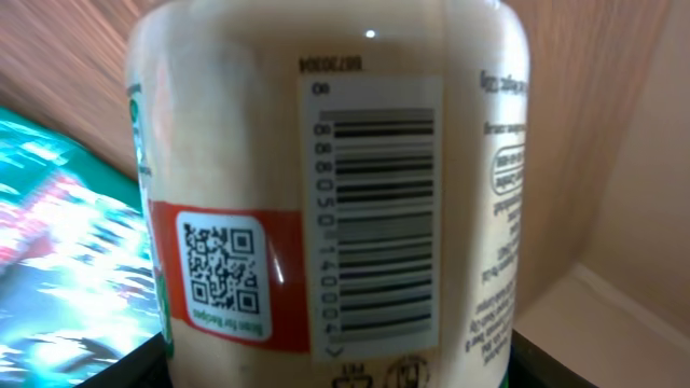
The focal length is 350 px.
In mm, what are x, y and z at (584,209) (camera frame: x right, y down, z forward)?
(389, 27, 556)

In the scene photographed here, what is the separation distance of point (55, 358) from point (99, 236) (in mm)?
75

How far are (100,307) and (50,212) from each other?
0.195ft

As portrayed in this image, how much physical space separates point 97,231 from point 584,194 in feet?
1.948

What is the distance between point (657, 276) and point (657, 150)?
26.6cm

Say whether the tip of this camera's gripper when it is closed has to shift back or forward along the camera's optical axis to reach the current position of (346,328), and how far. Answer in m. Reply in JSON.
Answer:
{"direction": "back", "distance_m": 0.043}

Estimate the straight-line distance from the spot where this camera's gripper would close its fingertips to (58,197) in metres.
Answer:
0.127

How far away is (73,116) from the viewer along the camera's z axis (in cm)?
13.3

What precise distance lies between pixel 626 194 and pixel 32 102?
2.149 ft

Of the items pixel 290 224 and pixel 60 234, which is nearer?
pixel 290 224

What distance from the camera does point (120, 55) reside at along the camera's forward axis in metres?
0.131

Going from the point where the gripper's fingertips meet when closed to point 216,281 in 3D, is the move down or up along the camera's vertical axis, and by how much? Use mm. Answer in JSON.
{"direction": "up", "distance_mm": 22}

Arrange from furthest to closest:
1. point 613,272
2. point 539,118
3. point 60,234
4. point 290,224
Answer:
1. point 613,272
2. point 539,118
3. point 60,234
4. point 290,224

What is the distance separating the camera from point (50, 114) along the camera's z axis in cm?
12.9

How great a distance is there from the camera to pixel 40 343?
0.166 metres

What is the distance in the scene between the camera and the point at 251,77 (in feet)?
0.152

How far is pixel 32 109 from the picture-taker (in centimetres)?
12.5

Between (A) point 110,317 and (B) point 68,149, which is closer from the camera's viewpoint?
(B) point 68,149

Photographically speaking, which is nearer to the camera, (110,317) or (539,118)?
(110,317)

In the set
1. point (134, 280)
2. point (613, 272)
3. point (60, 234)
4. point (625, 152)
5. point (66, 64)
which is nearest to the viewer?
point (66, 64)

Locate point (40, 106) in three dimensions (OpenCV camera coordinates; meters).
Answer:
(-0.110, -0.031, 0.126)

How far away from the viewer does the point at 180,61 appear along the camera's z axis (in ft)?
0.160

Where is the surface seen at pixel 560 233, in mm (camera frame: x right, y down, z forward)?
(349, 65, 555)

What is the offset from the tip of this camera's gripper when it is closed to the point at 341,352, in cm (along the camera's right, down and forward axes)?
(0.0, -1.1, -4.2)

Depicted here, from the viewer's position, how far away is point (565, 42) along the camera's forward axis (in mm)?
285

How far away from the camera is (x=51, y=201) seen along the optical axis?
139 millimetres
